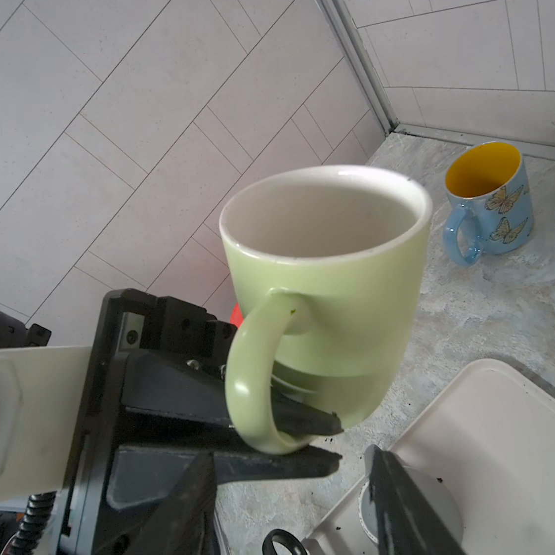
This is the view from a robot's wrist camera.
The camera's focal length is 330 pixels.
### Subtracting the camera distance of the handle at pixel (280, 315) from that of the butterfly mug at pixel (478, 205), is the result negative or positive?
positive

### To keep the butterfly mug at pixel (478, 205) from colliding with the handle, which sideways direction in the image should it not be moved, right or left?
left

### To make the butterfly mug at pixel (478, 205)'s bounding box enclose the handle as well, do you extend it on the left or right side?
left

### Does the handle fail to be farther from the lens than the butterfly mug at pixel (478, 205)?
yes

